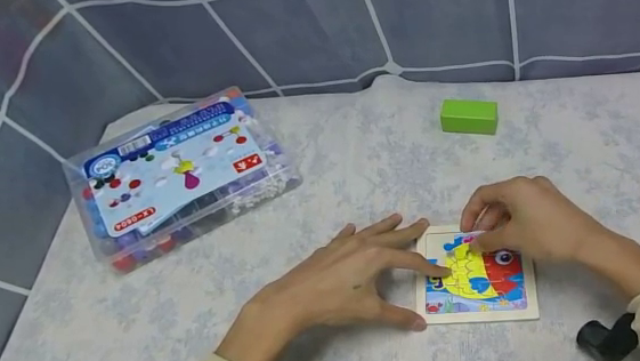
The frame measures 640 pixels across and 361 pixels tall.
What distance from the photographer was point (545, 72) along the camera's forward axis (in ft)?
2.00

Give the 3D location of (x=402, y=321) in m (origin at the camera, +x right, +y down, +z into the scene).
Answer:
(0.070, 0.134, 0.457)

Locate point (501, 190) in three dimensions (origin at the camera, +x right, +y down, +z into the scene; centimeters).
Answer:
(15.4, 1.0, 44.1)

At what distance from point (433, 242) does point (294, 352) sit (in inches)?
6.62

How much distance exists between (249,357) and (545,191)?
0.867ft

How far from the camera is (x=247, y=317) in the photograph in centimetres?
42.3

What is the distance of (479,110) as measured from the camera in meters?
0.57

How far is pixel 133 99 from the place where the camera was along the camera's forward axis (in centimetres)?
76.1

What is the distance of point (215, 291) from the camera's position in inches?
21.88

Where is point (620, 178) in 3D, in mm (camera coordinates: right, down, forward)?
(304, -2, 500)

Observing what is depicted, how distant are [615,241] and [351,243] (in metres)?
0.22

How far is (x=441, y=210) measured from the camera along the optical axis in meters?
0.54

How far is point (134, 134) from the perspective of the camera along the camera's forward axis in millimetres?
670

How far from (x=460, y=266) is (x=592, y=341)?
0.14 metres

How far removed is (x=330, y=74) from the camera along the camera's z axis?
0.69 metres

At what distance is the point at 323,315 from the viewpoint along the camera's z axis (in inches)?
16.75

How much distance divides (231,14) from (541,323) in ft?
1.54
